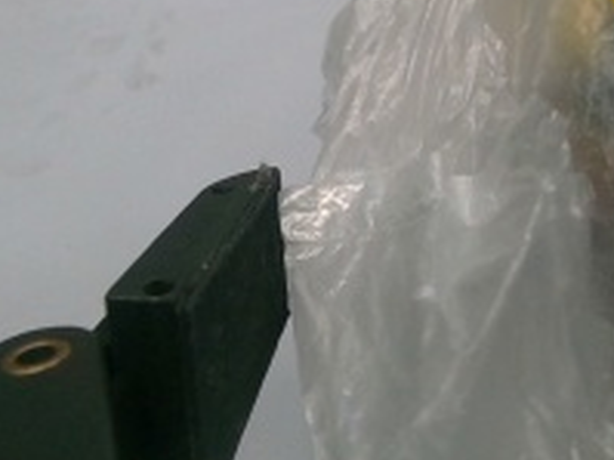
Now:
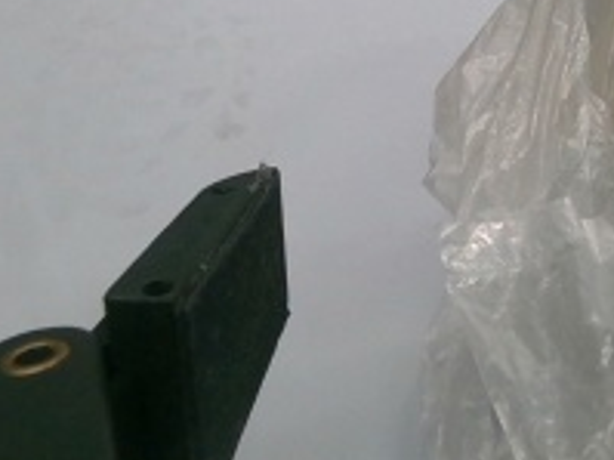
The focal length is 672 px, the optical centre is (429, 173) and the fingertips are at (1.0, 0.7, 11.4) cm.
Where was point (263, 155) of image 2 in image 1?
[179, 107]
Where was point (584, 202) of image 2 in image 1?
[465, 156]
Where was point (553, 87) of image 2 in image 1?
[439, 24]
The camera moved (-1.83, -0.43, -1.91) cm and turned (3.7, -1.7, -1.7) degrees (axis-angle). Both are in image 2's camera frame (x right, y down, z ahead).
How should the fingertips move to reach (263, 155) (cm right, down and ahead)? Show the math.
Match in image 1: (179, 107)
Lens distortion: small
With the camera's turn undone = (179, 107) rotated by (-3.7, 1.7, 1.7) degrees = (204, 144)
Disparity in x = 204 - 263 = -59 px
Pixels from centre = 204 - 429 = -225 px
Depth = (focal length * move right - pixels from centre * move ahead) / disparity = (672 * (-1.83) - (-225) * (-1.91)) / (-59) = (-1229.76 - 429.75) / (-59) = -1659.51 / (-59) = 28.1 cm
Right of the camera = (x - centre x) * depth / focal length = (263 - 429) * 28.1 / 672 = -6.9 cm
Down from the camera = (y - centre y) * depth / focal length = (155 - 173) * 28.1 / 672 = -0.8 cm
From the fingertips = (right, down, depth) - fingertips = (-6.9, -0.8, 28.1) - (1.0, 0.7, 11.4) = (-7.9, -1.5, 16.7) cm
Between the fingers? no
